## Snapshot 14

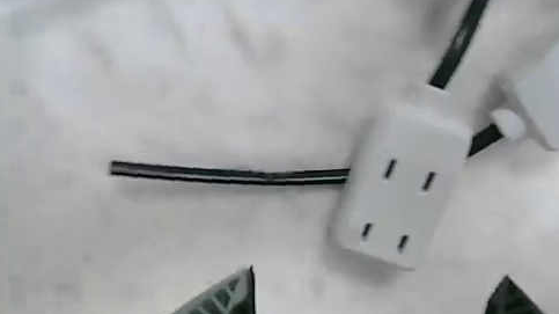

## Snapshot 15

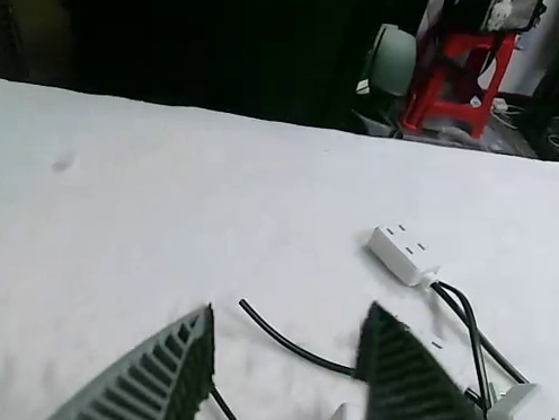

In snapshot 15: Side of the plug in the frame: right.
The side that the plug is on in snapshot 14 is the right.
